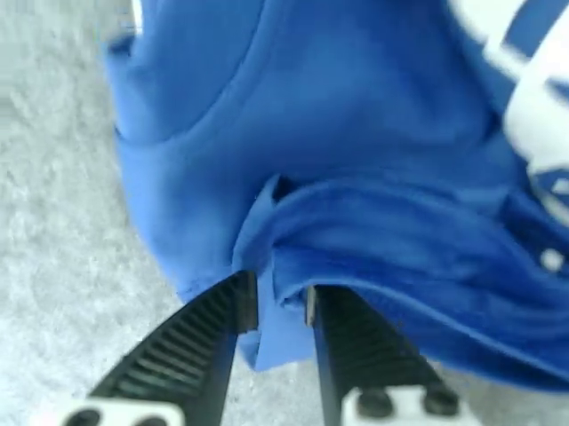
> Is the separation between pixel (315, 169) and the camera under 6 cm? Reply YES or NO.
NO
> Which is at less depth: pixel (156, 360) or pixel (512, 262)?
pixel (156, 360)
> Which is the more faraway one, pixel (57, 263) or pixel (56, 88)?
pixel (57, 263)
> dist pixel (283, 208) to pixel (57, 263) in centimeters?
8.4 cm
